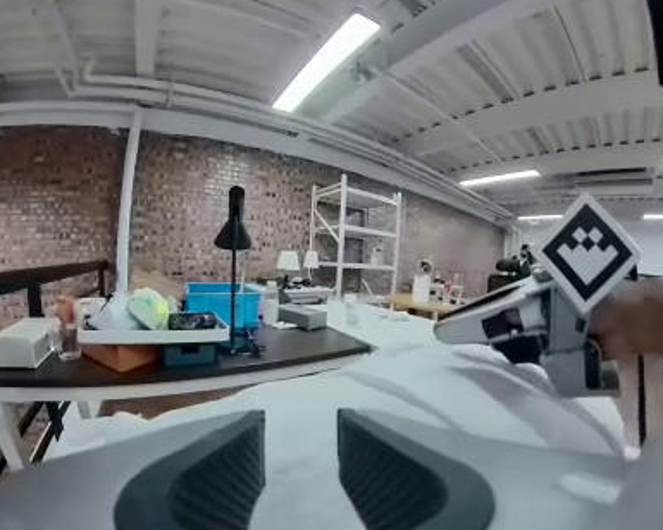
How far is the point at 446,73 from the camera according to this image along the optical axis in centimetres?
227.3

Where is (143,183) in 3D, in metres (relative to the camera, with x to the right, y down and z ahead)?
(-1.868, -0.873, 2.188)

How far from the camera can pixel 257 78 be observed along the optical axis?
2366 millimetres

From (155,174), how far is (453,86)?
3283 mm

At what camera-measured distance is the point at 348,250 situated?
368.9 cm

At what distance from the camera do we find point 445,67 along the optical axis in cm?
220.5

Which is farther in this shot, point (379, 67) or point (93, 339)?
point (379, 67)

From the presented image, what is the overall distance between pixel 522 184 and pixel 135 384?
625.6 cm

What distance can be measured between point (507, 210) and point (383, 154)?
149.44 inches

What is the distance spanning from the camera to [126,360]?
1.600ft

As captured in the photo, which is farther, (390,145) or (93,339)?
(390,145)

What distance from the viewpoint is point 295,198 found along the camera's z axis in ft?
10.453

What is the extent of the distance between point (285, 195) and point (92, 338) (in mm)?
2865

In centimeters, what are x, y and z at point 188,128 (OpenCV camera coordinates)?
(-149.4, -152.1, 240.1)

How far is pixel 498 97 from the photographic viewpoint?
251.3 cm

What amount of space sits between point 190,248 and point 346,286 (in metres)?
2.136

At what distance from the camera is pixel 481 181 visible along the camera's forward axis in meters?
3.746

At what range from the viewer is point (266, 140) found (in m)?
2.916

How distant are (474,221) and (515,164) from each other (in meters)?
1.981

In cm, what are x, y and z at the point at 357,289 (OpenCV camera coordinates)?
(38.1, 36.1, 380.1)

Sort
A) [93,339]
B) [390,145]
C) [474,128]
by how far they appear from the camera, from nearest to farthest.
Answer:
[93,339]
[474,128]
[390,145]

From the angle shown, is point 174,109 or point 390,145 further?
point 390,145

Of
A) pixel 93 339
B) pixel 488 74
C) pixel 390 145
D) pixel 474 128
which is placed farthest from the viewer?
pixel 390 145
